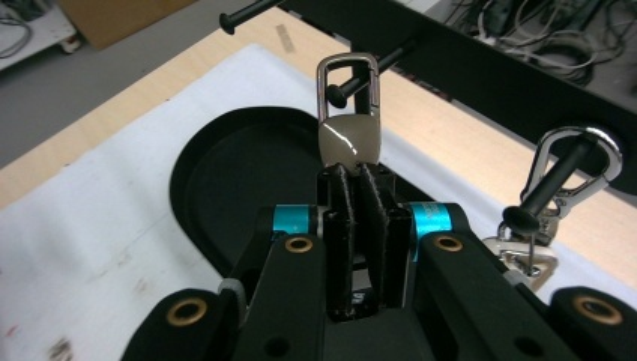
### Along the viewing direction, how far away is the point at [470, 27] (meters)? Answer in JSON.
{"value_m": 1.253}

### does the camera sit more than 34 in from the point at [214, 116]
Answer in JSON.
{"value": false}

